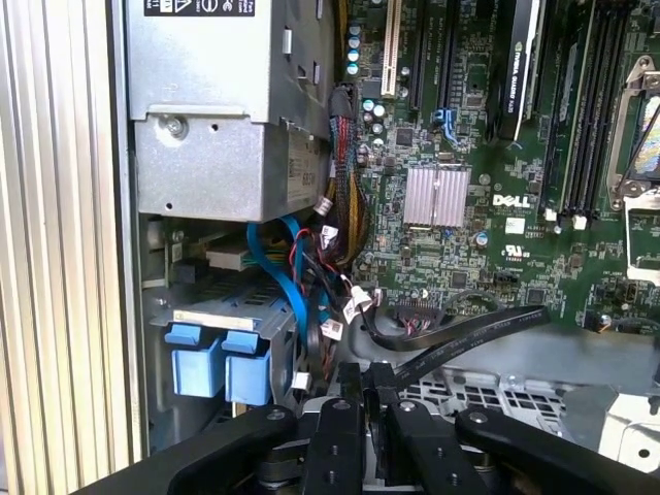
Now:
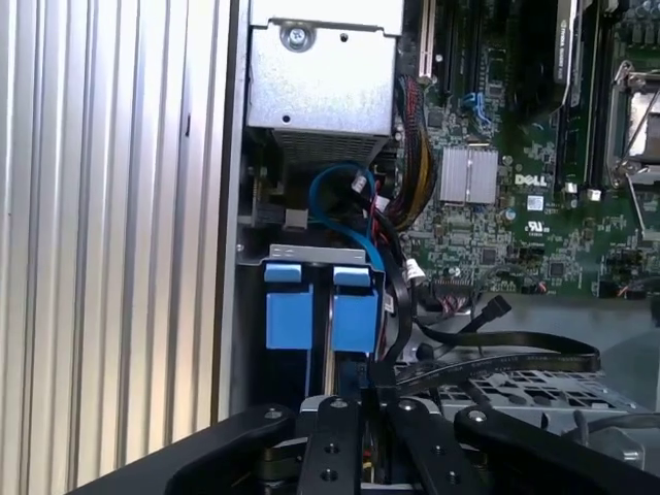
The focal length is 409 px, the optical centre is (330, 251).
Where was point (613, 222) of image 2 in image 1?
[608, 248]
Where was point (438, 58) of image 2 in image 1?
[405, 71]
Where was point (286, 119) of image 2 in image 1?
[169, 206]
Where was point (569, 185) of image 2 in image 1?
[549, 211]
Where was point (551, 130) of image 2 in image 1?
[539, 145]
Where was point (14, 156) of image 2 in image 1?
[41, 175]
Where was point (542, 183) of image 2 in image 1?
[525, 204]
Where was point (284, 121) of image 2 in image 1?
[167, 208]
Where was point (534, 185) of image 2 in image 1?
[515, 206]
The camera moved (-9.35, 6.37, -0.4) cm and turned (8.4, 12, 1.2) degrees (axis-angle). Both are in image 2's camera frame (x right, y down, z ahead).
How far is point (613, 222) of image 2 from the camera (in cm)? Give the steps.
Match in image 1: (608, 248)
Lens distortion: small
Without the rotation = (608, 248) rotated by (-8.4, -12, -1.2) degrees = (499, 301)
Disparity in x = 499 - 613 = -114 px
Pixels from centre = 499 - 330 = 169 px
Depth = (focal length × move right - pixels from centre × move ahead) / disparity = (409 × (-9.35) - 169 × (-0.4)) / (-114) = (-3824.15 - (-67.6)) / (-114) = -3756.55 / (-114) = 33.0 cm
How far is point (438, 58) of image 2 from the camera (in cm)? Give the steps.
Match in image 1: (405, 71)
Lens distortion: small
Without the rotation = (405, 71) rotated by (-8.4, -12, -1.2) degrees = (314, 140)
Disparity in x = 314 - 438 = -124 px
Pixels from centre = 314 - 330 = -16 px
Depth = (focal length × move right - pixels from centre × move ahead) / disparity = (409 × (-9.35) - (-16) × (-0.4)) / (-124) = (-3824.15 - 6.4) / (-124) = -3830.55 / (-124) = 30.9 cm
